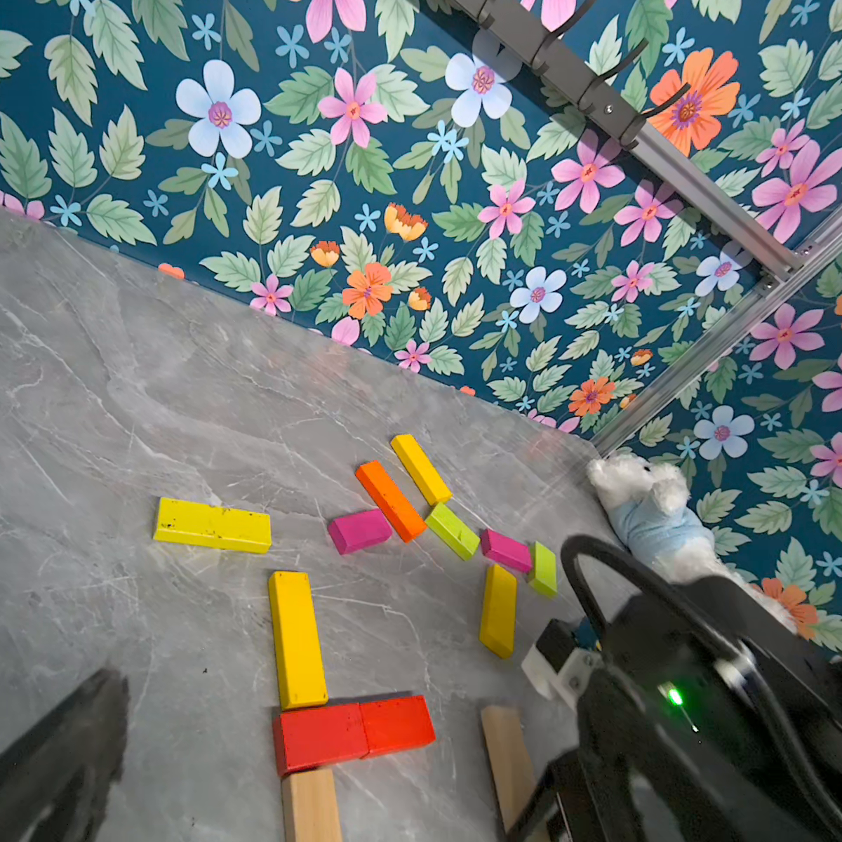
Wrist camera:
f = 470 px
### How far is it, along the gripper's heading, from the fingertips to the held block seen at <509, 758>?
Estimated 15 centimetres.

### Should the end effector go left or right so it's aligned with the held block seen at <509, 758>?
I'm going with right.

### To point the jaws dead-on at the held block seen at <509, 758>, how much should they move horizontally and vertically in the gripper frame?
You'd move 11 centimetres right and 29 centimetres down.

